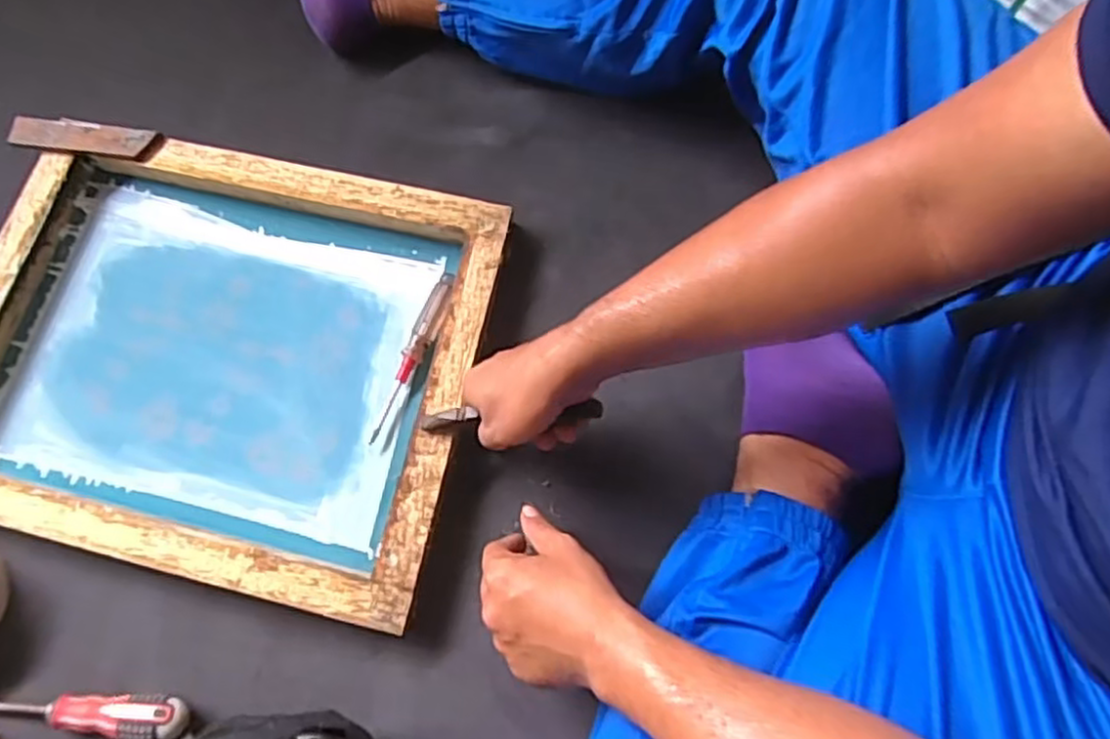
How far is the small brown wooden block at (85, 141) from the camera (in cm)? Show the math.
Endpoints: (10, 129), (155, 145)
Actual span ~ 15.0 cm
Span in the image = sqrt((155 - 10)**2 + (145 - 129)**2) = 146 px
Focal length ~ 720 px
Distance from the camera = focal length * actual span / span in the image = 720 * 15.0 / 146 = 74.0 cm
